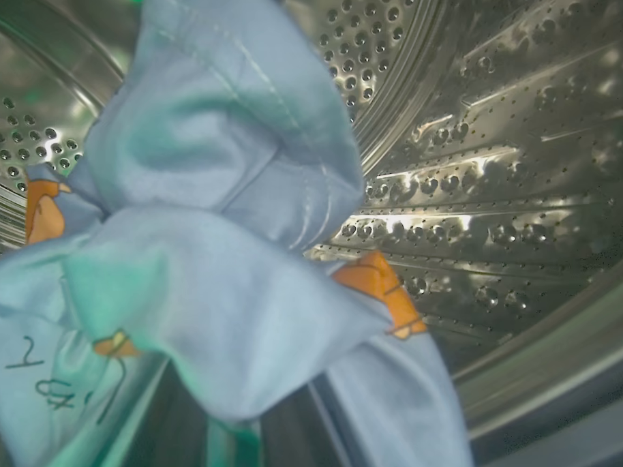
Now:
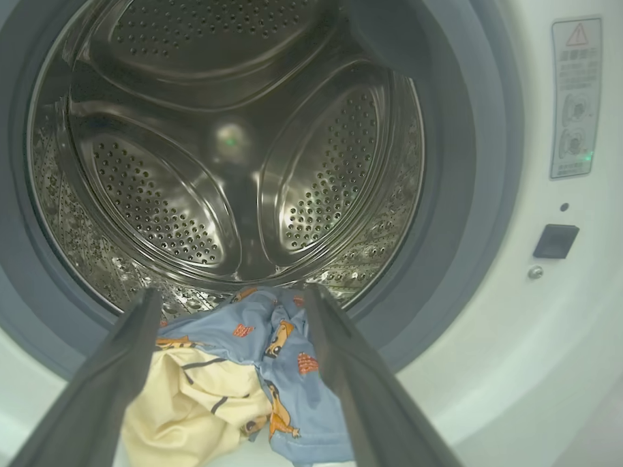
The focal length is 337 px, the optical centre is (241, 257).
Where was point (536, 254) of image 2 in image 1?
out of view
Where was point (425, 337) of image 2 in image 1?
out of view
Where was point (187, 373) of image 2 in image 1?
out of view
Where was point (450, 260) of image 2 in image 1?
out of view
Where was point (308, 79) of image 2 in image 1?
out of view
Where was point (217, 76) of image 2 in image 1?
out of view
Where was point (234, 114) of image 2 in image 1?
out of view
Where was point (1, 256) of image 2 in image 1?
out of view
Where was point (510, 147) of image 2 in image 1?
out of view
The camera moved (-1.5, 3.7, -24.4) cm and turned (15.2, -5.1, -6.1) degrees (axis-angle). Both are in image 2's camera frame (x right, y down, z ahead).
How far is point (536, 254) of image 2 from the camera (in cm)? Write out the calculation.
In image 1: out of view, so can't triangulate
Depth by eye ≈ 20.5 cm
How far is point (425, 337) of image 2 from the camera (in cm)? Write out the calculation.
In image 1: out of view, so can't triangulate
Depth by eye ≈ 22.9 cm
